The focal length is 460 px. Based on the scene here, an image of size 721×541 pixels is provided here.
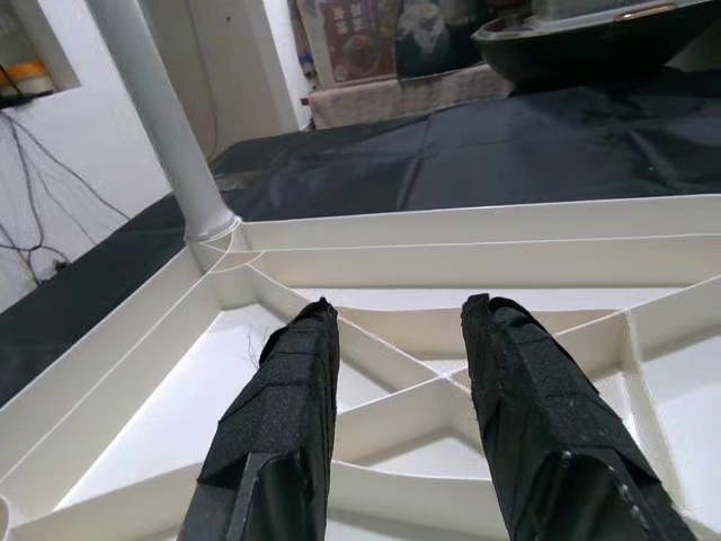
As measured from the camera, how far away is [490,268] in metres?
0.282

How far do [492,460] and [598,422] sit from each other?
0.025 meters

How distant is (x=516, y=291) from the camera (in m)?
0.276

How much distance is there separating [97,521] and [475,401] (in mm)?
178

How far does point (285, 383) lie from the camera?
70 millimetres

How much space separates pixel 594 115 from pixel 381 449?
21.11 inches

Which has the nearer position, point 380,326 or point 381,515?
point 381,515

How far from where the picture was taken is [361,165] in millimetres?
591

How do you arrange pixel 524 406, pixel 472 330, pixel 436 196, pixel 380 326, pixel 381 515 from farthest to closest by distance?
pixel 436 196 → pixel 380 326 → pixel 381 515 → pixel 472 330 → pixel 524 406

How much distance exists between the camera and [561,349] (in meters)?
0.077

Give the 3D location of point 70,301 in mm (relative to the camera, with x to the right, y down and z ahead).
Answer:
(-280, 38, 432)

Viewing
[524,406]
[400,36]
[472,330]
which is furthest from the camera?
[400,36]

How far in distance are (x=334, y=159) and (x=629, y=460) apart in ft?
1.980

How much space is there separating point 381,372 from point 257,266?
15.0 centimetres

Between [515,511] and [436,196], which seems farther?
[436,196]

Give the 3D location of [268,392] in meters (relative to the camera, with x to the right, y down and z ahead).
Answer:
(-0.014, 0.020, 0.069)

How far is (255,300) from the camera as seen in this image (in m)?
0.337

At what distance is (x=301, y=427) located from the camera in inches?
2.48

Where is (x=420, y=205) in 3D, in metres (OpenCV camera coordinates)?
(0.060, -0.057, 0.452)

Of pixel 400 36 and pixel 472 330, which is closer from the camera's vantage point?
pixel 472 330

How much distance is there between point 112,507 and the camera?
0.599ft

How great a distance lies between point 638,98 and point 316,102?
746 millimetres

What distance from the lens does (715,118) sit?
1.556 ft
